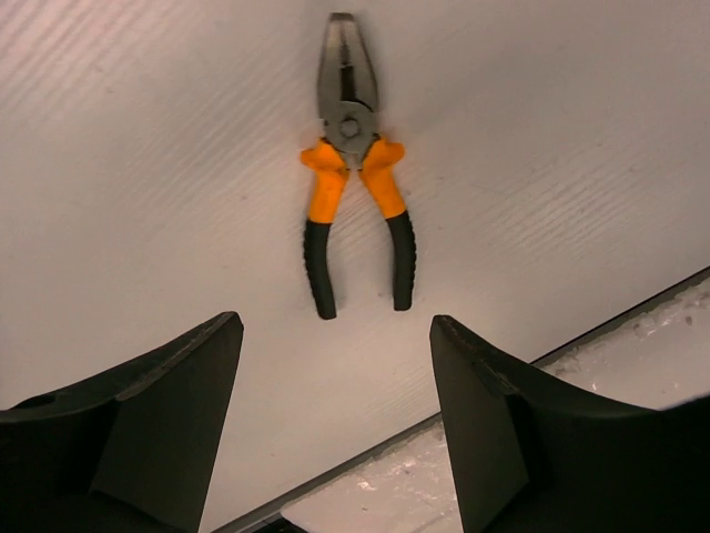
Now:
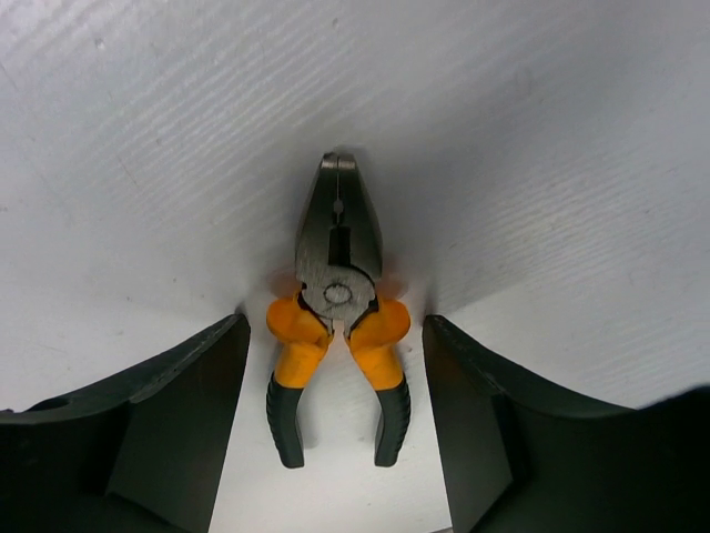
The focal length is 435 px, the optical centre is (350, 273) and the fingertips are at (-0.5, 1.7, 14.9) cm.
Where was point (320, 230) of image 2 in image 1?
[332, 74]
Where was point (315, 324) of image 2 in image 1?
[336, 158]
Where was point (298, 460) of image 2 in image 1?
[332, 310]
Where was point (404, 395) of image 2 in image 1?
[409, 226]
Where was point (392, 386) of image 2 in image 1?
[398, 214]
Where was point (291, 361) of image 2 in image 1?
[320, 195]
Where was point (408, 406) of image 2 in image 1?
[414, 240]
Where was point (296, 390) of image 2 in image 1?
[325, 225]
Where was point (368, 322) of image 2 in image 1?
[374, 150]
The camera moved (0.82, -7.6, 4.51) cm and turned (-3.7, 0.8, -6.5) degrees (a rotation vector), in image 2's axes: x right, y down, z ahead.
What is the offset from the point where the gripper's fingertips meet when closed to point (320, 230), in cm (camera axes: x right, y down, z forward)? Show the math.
In image 1: (332, 74)
Lens distortion: small
Without the rotation = (332, 74) rotated by (3.7, -0.8, 6.5) degrees = (350, 38)
Parallax in y = 38 - 230 = -192 px
Pixels from centre = 38 - 273 = -235 px
Depth = (focal length × move down - pixels from centre × move ahead) / parallax = (435 × (-7.6) - (-235) × 4.51) / (-192) = (-3306 - (-1059.85)) / (-192) = -2246.15 / (-192) = 11.7 cm
Right of the camera = (x - centre x) × depth / focal length = (320 - 350) × 11.7 / 435 = -0.8 cm
Down from the camera = (y - centre y) × depth / focal length = (230 - 273) × 11.7 / 435 = -1.2 cm
From the fingertips = (right, down, depth) - fingertips = (-0.8, -1.2, 11.7) - (-0.5, 1.7, 14.9) = (-0.3, -2.9, -3.2) cm
Between the fingers? no
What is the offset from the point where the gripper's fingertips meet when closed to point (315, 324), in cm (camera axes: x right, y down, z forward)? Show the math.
In image 1: (336, 158)
Lens distortion: small
Without the rotation = (336, 158) rotated by (3.7, -0.8, 6.5) degrees = (345, 126)
Parallax in y = 126 - 324 = -198 px
Pixels from centre = 126 - 273 = -147 px
Depth = (focal length × move down - pixels from centre × move ahead) / parallax = (435 × (-7.6) - (-147) × 4.51) / (-198) = (-3306 - (-662.97)) / (-198) = -2643.03 / (-198) = 13.3 cm
Right of the camera = (x - centre x) × depth / focal length = (315 - 350) × 13.3 / 435 = -1.1 cm
Down from the camera = (y - centre y) × depth / focal length = (324 - 273) × 13.3 / 435 = 1.6 cm
From the fingertips = (right, down, depth) - fingertips = (-1.1, 1.6, 13.3) - (-0.5, 1.7, 14.9) = (-0.6, -0.1, -1.6) cm
Between the fingers? maybe
